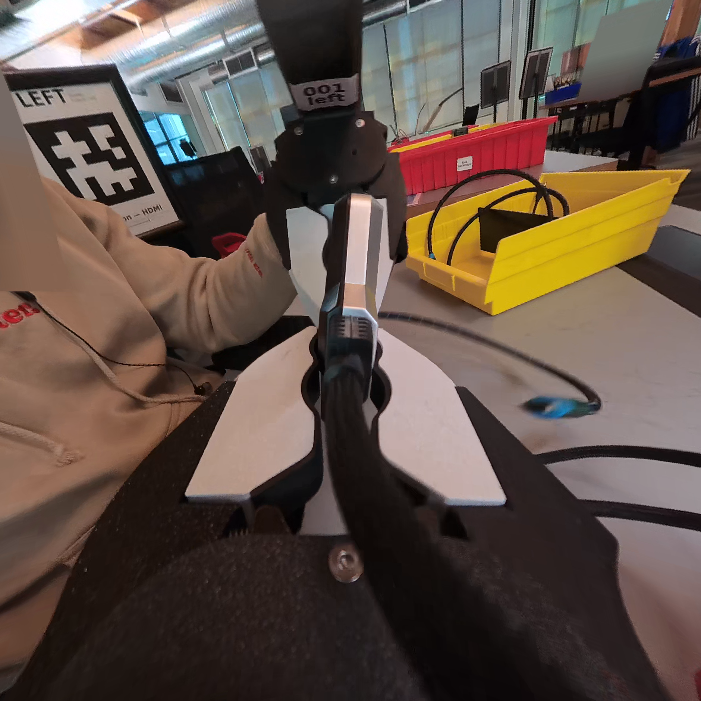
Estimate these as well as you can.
Depth estimate for the point at (201, 376), please. A rough figure will do. Reply in plain English.
Depth: 0.43 m.

I'd like to know the distance between the point at (398, 11) and the point at (508, 226). A rough figure will do. Reply in plain English.
About 6.87 m apart.

Determine the distance from the point at (469, 9) to the point at (618, 641). A rough figure will do. Reply in plain English.
My estimate is 7.51 m.

I'd like the distance from the camera to the point at (83, 242). A rough figure will do. Reply in plain English.
Somewhere near 0.34 m.

Along the camera's depth axis, how much farther is the point at (469, 9) than the point at (527, 139)? A rough figure will do. Reply in plain English.
Roughly 4.03 m farther from the camera.

Which is at a greater distance from the camera, the point at (508, 226) or the point at (398, 11)? Reply in plain English.
That's the point at (398, 11).

